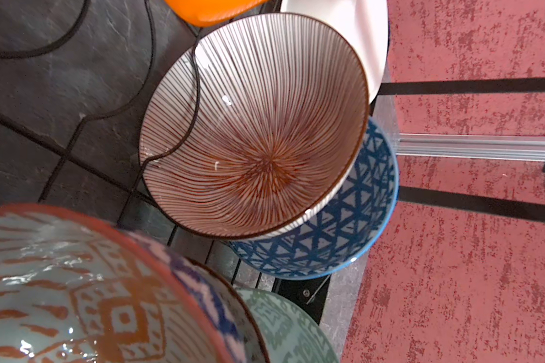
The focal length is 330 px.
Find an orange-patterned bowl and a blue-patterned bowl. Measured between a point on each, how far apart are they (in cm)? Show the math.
Orange-patterned bowl: pixel (260, 165), depth ~ 19.4 cm
Blue-patterned bowl: pixel (328, 242), depth ~ 20.8 cm
Offset across the image ~ 6.2 cm
Depth offset = 20.8 - 19.4 = 1.4 cm
Straight-line distance = sqrt(offset across the image**2 + depth offset**2) = sqrt(6.2**2 + 1.4**2) = 6.4 cm
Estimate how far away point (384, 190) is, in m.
0.190
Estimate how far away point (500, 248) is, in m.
0.601
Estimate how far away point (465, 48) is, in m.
0.527
